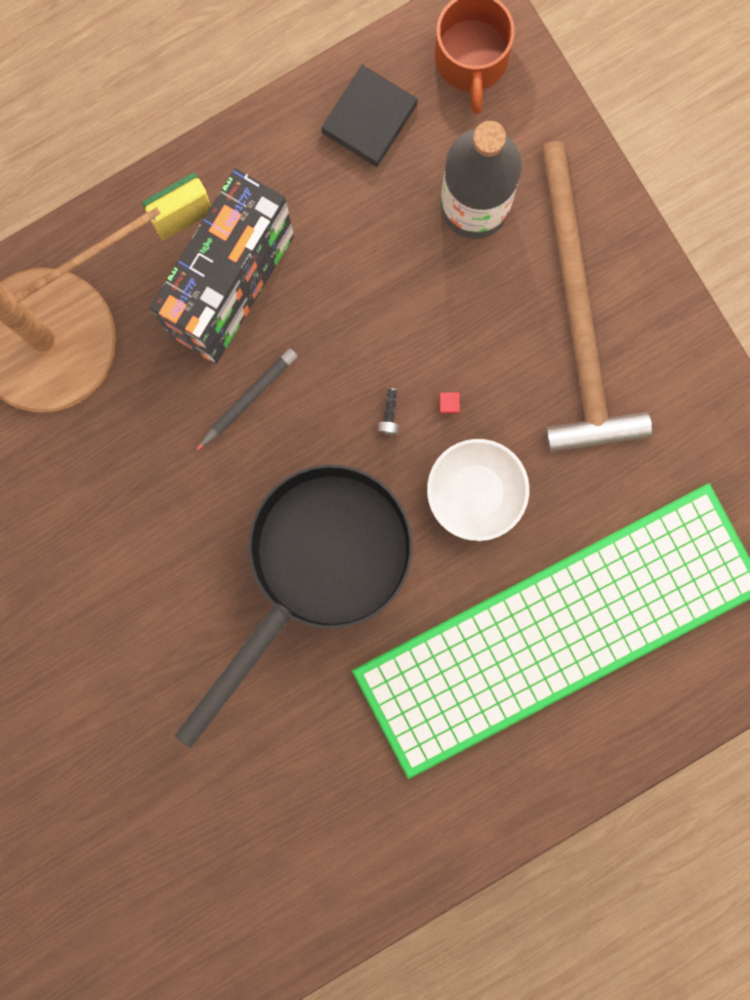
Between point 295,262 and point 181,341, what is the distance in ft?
0.509

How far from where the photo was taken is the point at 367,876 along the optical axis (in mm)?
2134

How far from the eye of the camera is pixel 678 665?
214.8cm

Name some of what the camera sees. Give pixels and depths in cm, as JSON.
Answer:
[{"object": "box", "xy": [369, 115], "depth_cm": 216.2}, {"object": "cube", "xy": [449, 402], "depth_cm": 214.8}]

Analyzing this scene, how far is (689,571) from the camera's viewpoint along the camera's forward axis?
2.141m

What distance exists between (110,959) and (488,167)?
923 millimetres

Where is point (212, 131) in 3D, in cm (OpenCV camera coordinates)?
(-17.8, -40.4, 218.9)

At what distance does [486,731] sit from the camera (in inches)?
83.87

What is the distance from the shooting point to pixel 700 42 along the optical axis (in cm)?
313.1

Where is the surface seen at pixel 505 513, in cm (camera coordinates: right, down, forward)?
(14.0, 1.4, 214.8)

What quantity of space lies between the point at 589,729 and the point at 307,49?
1415 mm

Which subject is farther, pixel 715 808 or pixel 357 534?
pixel 715 808

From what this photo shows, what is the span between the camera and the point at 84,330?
2161 mm

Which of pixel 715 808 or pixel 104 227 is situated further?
pixel 715 808

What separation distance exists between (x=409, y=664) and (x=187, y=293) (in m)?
0.468

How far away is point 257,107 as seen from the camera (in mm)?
2190

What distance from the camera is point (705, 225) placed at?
311.2 cm
